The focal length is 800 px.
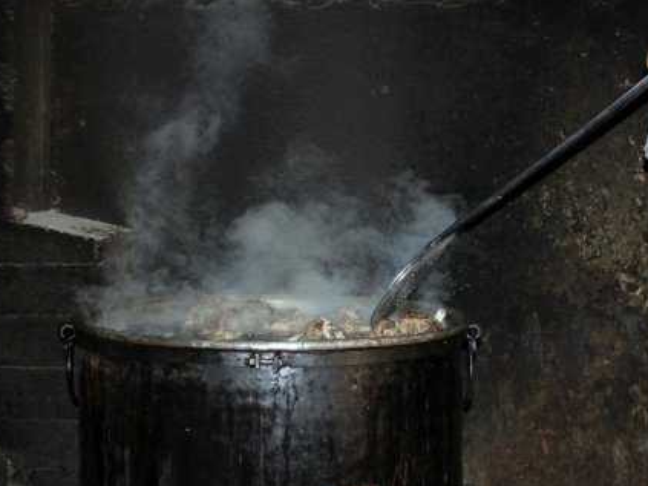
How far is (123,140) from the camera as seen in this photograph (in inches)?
161

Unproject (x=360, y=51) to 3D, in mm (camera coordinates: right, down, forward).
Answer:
(189, -959, 4067)

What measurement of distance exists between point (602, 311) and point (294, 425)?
2.24 metres

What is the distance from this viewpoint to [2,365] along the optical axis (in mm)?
3777

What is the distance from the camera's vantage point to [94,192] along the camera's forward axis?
4109 millimetres

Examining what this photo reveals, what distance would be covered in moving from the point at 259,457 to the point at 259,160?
1.92 meters

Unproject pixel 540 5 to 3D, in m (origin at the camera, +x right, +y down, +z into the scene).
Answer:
(1.09, -1.20, 4.04)

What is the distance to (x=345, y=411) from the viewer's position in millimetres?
2525

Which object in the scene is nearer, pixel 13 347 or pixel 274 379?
pixel 274 379

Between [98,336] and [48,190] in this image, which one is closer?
[98,336]

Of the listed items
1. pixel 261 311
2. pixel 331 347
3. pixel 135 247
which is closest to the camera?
pixel 331 347

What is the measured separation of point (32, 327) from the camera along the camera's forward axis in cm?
377

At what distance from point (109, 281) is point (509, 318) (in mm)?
2006

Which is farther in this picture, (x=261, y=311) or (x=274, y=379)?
(x=261, y=311)

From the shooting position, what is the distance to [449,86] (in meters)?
4.05

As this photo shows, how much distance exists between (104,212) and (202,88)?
793 mm

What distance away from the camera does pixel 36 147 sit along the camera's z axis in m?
3.98

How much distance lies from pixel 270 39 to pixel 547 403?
92.9 inches

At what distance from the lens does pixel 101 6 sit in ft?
13.4

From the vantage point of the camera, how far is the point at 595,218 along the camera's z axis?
4066mm

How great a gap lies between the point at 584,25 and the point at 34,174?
111 inches

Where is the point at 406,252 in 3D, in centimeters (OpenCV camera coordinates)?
(42, 5, 405)

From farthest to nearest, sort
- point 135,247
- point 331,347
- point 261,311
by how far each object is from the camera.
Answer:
1. point 135,247
2. point 261,311
3. point 331,347
